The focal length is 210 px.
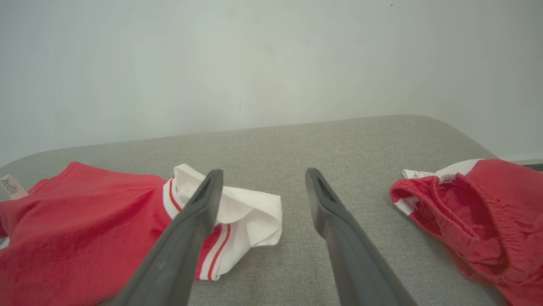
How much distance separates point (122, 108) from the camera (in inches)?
22.51

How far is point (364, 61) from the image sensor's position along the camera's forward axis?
0.489 meters

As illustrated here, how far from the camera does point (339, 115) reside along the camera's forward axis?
0.564 meters

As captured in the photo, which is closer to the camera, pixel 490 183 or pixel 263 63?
pixel 490 183

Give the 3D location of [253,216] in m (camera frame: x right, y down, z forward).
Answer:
(-0.014, 0.052, 0.165)

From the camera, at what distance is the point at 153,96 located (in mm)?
552

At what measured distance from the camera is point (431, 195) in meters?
0.211

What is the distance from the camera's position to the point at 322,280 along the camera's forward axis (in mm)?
177

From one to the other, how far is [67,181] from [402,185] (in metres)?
0.433

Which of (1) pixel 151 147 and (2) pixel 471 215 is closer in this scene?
(2) pixel 471 215

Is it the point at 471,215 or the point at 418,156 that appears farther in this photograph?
the point at 418,156

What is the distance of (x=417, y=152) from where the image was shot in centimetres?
30.6

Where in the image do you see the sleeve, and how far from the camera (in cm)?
[250,216], 16.5 cm

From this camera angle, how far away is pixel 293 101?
55.0 centimetres

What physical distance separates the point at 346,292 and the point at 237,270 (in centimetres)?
15.5

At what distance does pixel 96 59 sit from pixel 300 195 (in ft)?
1.979

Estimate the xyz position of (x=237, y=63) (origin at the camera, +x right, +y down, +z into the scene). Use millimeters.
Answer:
(-79, -212, 502)

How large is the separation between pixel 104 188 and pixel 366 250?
0.900 feet
